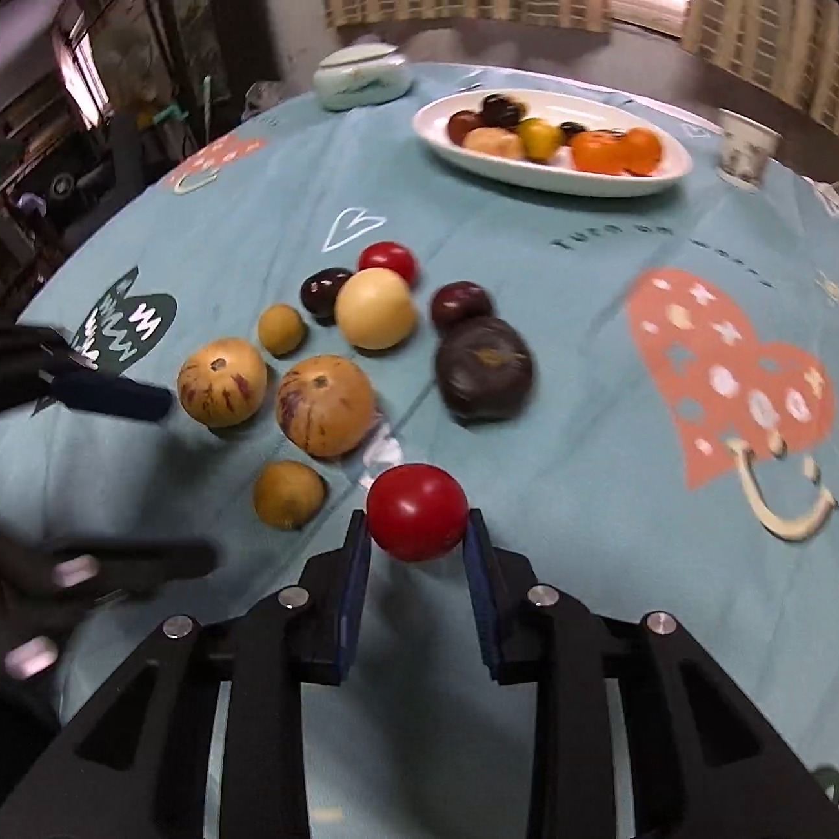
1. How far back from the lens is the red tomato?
About 0.105 meters.
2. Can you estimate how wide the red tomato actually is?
Probably around 0.030 meters.
